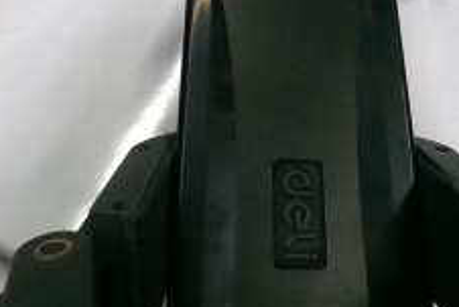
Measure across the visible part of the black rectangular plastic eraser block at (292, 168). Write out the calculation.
Physical span ≈ 4.2 cm
Edges: (180, 167), (413, 170)
Span in pixels = sqrt((413 - 180)^2 + (170 - 167)^2) = 233 px
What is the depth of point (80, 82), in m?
0.127
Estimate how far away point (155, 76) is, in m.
0.127
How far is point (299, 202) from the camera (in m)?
0.076
